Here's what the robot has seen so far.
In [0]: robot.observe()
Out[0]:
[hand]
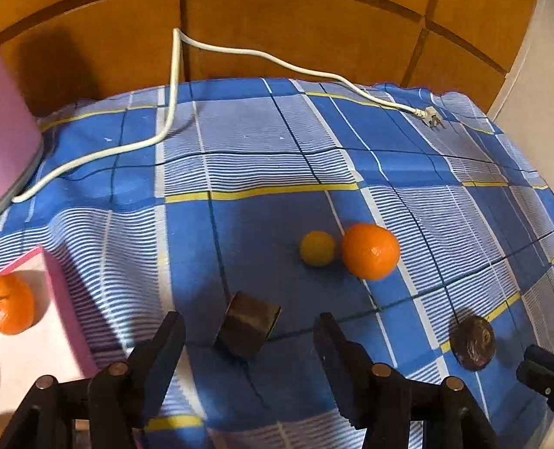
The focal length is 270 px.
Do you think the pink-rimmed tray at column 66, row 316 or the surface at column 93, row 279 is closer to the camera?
the pink-rimmed tray at column 66, row 316
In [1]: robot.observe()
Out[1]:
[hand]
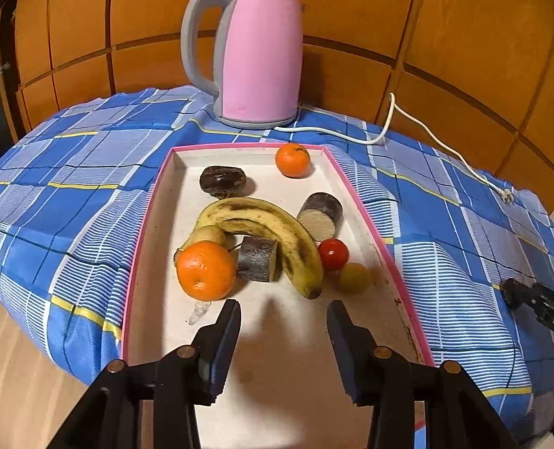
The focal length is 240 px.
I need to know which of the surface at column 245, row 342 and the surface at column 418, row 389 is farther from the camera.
the surface at column 245, row 342
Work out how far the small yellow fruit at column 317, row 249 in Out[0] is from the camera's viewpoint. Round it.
approx. 17 cm
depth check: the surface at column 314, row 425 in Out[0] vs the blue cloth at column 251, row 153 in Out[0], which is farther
the blue cloth at column 251, row 153 in Out[0]
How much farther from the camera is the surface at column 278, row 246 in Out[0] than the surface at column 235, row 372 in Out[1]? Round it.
5 cm
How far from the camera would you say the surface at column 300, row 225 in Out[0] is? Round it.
approx. 20 cm
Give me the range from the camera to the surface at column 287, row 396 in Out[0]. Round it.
approx. 12 cm
